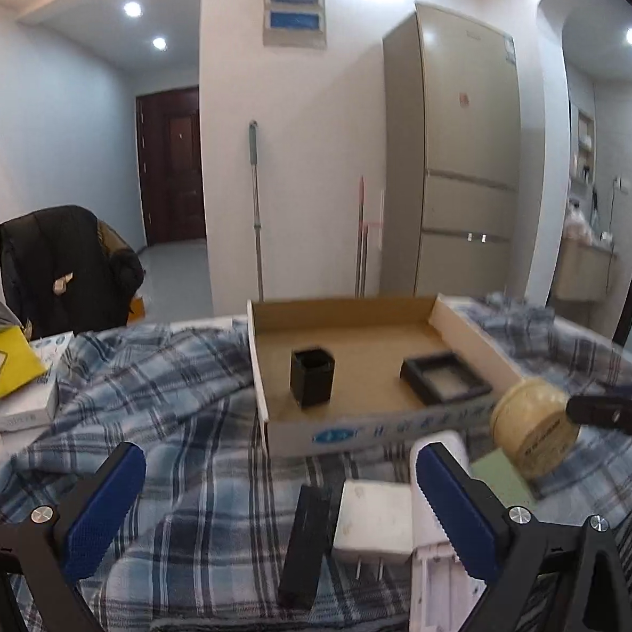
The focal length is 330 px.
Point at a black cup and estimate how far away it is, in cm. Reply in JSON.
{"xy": [312, 377], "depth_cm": 25.4}
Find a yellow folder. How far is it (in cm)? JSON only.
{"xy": [5, 358], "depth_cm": 28.9}
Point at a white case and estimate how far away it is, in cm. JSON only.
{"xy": [434, 576], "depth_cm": 12.6}
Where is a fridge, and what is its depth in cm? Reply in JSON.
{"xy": [463, 161], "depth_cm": 103.0}
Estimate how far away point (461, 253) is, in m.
1.245
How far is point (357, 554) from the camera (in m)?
0.153
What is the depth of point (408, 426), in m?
0.223
